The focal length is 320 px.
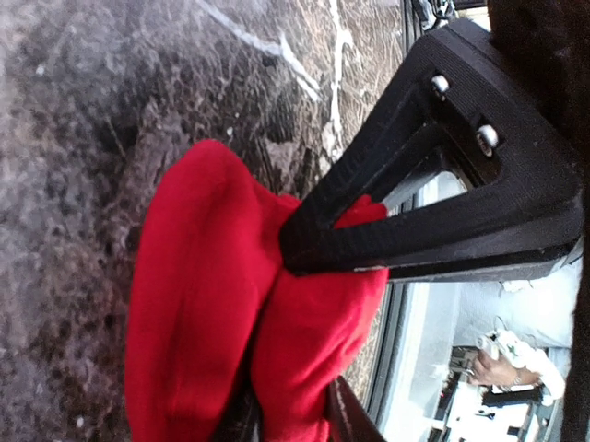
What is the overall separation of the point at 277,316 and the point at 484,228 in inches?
2.19

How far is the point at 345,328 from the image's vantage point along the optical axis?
0.078 m

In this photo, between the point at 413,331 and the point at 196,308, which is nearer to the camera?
the point at 196,308

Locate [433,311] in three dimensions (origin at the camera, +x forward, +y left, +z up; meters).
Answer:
(0.328, -0.168, -0.103)

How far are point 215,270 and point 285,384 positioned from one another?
0.033 meters

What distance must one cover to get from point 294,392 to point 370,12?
0.717 ft

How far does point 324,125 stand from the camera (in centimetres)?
12.8

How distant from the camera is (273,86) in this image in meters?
0.101

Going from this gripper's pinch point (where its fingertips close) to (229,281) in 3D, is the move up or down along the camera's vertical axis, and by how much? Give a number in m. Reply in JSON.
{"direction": "up", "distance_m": 0.038}

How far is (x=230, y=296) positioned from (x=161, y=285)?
1.7 centimetres

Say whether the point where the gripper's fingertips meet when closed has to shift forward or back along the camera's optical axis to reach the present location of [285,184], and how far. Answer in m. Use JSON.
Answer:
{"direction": "forward", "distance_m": 0.018}

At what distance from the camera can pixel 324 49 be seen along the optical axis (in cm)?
12.8

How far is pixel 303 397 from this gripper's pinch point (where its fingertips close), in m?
0.020

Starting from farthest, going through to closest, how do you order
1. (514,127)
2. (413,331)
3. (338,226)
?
(413,331), (338,226), (514,127)

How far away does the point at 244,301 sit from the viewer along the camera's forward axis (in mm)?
75

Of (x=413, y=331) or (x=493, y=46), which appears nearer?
(x=493, y=46)

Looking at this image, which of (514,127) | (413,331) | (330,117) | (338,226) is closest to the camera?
(514,127)

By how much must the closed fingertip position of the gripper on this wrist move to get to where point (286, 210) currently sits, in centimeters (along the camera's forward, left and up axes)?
(0.7, 0.2, 5.5)

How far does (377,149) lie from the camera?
8.3 cm

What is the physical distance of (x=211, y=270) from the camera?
2.87 inches

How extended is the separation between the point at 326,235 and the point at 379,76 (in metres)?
0.146

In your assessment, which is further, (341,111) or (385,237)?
(341,111)

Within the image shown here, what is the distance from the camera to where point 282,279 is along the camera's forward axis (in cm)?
8.8

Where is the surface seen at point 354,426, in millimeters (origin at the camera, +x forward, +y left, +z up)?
(59, -15, -46)

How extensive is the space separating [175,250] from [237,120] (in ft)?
0.142

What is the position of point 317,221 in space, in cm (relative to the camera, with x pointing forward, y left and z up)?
(8.7, -0.8, 0.0)

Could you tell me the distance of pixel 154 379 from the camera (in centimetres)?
6.1
